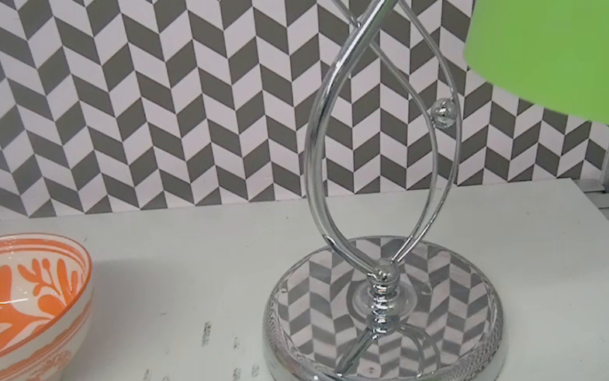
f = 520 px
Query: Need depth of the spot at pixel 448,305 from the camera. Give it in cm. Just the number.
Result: 29.6
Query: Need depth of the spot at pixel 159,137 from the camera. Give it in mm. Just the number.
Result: 463
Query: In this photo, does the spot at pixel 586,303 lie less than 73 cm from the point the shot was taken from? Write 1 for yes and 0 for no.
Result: 1
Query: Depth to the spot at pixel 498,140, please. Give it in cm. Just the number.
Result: 46.7
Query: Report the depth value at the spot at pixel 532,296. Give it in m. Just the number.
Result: 0.336
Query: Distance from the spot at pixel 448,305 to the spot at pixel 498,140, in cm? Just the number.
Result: 21.8
